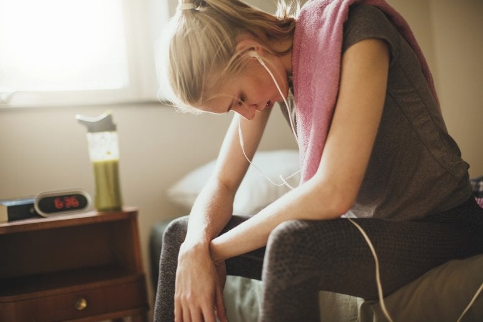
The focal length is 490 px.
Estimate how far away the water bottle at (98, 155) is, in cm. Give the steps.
Endpoints: (94, 117), (115, 210)
True size ≈ 25.8 cm
Size in the image = √((115 − 94)² + (210 − 117)²) = 95 px
Distance = focal length × true size ÷ size in the image = 490 × 25.8 ÷ 95 = 133.1 cm
